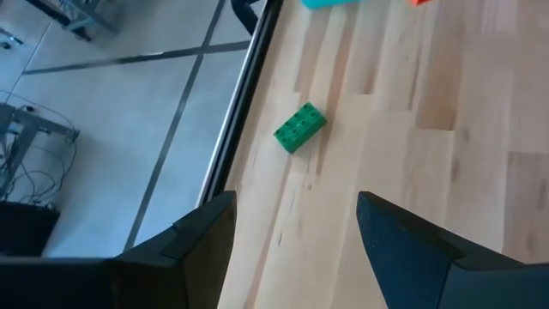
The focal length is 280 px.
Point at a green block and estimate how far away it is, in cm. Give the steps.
Position in the image: (299, 127)
Opposite edges: (281, 145), (318, 111)
Size in pixels = √((318 − 281)² + (145 − 111)²) = 50 px
True size ≈ 6.5 cm
Distance = focal length × true size ÷ size in pixels = 280 × 6.5 ÷ 50 = 36.4 cm
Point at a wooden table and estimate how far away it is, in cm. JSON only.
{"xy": [446, 163], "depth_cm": 28.4}
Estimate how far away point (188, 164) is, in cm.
181.1
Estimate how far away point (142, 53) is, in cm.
267.1
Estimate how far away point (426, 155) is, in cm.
29.5
